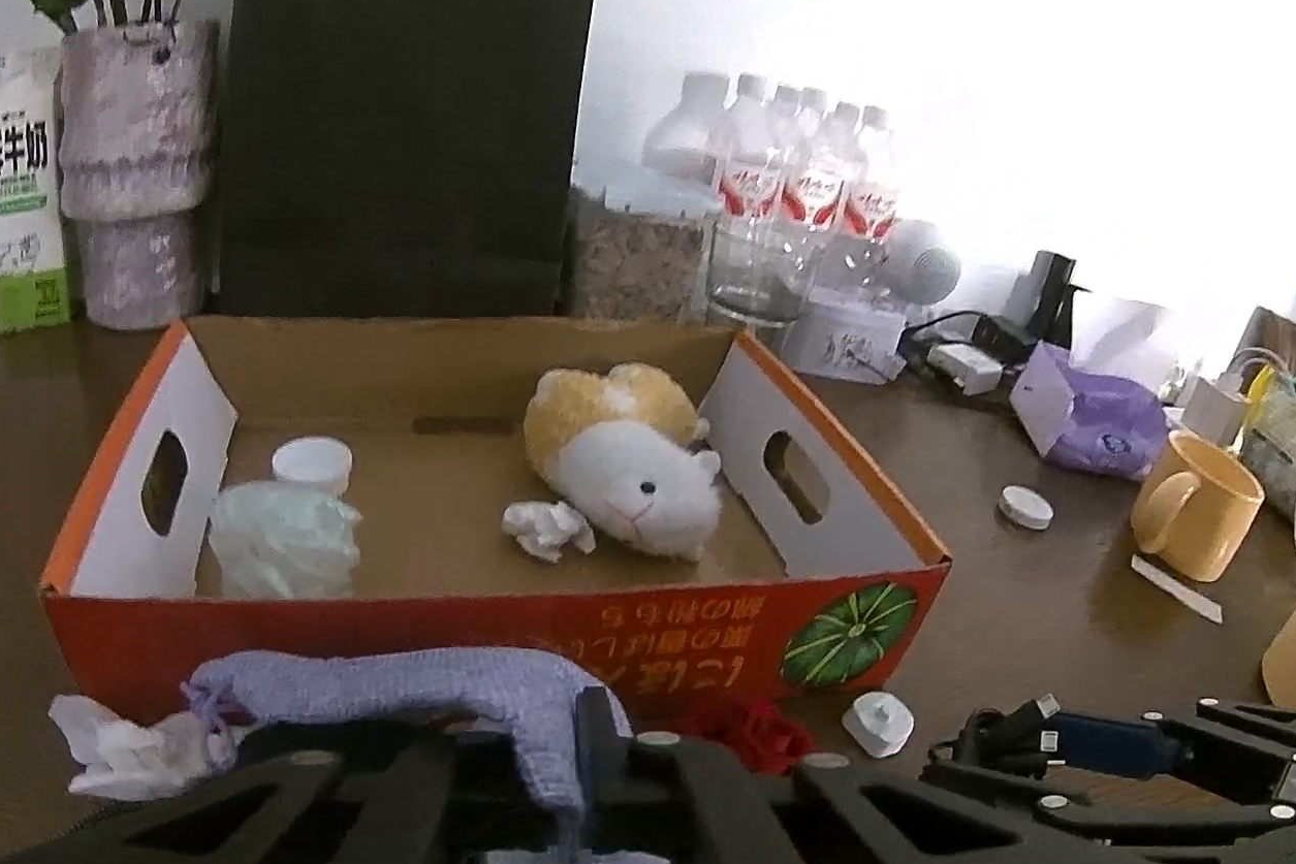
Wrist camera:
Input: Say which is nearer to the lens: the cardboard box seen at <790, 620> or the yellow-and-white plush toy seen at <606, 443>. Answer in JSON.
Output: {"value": "cardboard box"}
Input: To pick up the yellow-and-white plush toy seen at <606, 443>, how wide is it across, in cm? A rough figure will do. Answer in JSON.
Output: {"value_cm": 11}
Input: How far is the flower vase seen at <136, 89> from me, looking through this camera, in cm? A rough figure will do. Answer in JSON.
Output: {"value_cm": 42}
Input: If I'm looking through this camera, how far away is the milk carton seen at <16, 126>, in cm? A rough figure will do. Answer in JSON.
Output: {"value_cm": 42}
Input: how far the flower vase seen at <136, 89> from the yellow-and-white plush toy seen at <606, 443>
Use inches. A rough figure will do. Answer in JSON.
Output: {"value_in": 16}
